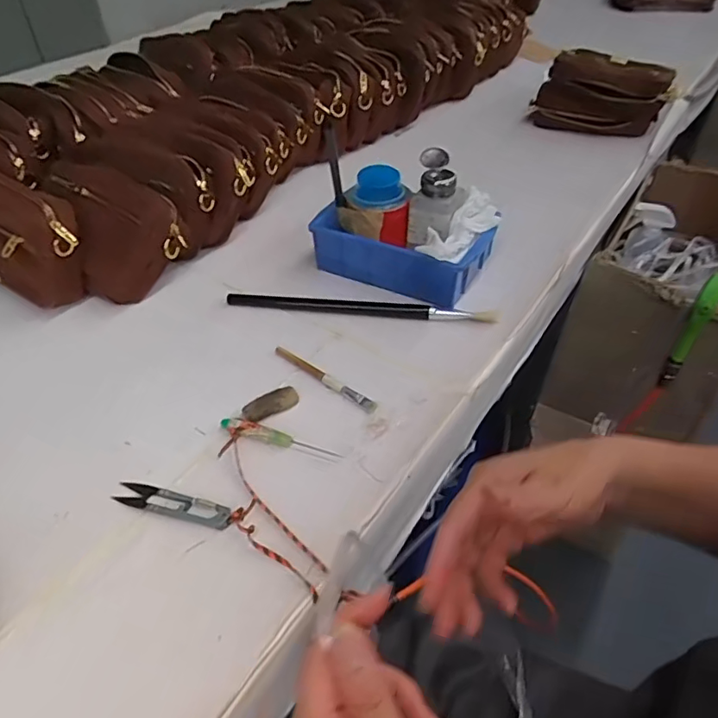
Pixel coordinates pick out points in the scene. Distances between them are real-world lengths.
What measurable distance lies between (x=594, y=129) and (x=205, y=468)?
0.932m

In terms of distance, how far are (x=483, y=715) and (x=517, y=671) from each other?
4.7 cm

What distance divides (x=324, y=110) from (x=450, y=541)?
2.429 feet

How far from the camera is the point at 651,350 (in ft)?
2.642

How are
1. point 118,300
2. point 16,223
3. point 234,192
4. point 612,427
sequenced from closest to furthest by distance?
1. point 16,223
2. point 118,300
3. point 234,192
4. point 612,427

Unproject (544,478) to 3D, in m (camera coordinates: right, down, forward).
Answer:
(0.107, 0.069, 0.323)

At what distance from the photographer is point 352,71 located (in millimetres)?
918

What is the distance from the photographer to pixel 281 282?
25.88 inches

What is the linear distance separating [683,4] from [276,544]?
2.717m

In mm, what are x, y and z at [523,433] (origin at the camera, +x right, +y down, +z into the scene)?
(323, 147, 1091)

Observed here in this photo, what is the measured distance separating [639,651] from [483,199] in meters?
0.767

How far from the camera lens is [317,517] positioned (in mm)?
437

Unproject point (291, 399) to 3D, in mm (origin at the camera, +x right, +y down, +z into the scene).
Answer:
(-64, 38, 521)

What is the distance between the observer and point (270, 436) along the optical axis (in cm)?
49.0

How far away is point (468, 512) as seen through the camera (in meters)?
0.324

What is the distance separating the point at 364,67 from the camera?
3.045ft

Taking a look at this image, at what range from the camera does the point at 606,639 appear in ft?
2.986

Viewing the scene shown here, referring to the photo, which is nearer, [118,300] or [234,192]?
[118,300]

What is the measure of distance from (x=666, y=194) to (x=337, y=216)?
2.675 feet

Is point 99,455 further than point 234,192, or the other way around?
point 234,192

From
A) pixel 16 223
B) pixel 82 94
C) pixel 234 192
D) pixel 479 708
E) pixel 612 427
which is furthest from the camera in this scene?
pixel 612 427

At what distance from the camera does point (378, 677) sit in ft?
0.793

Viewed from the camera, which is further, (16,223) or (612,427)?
(612,427)
